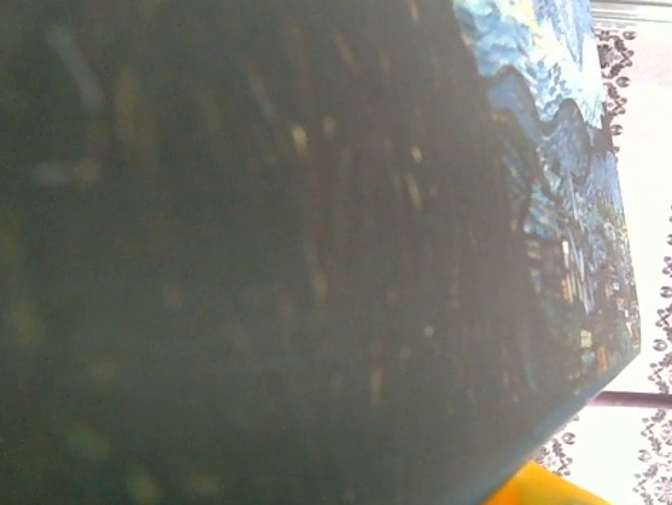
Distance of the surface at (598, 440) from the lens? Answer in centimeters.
approx. 60.1 cm
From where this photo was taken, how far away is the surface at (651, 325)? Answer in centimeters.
approx. 60.4 cm
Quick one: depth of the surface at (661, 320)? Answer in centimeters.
approx. 60.2 cm
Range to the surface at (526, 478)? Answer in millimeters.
approx. 70 mm
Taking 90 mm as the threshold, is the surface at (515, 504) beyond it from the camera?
no
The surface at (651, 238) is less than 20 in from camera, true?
no
